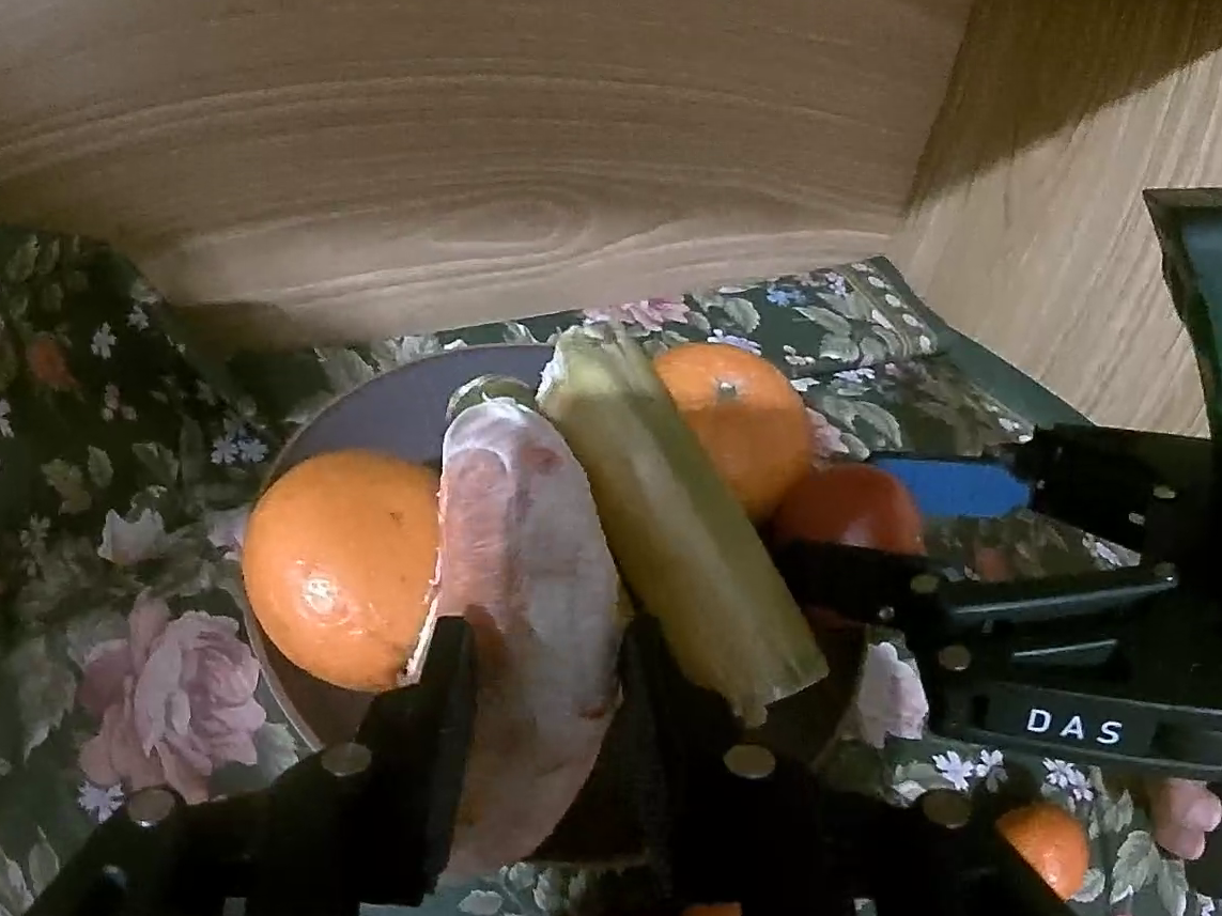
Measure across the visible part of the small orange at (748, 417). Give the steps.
Actual size ≈ 5.4 cm
Edges: (700, 343), (792, 485)
Size in pixels = √((792 − 700)² + (485 − 343)²) = 169 px
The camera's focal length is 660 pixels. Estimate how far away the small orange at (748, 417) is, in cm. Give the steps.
Depth = focal length × actual size / size in pixels = 660 × 5.4 / 169 = 21.1 cm
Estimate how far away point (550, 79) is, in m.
0.240
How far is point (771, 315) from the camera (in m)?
0.347
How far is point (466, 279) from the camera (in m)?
0.290
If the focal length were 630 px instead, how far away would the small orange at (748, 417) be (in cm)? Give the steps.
Depth = focal length × actual size / size in pixels = 630 × 5.4 / 169 = 20.1 cm
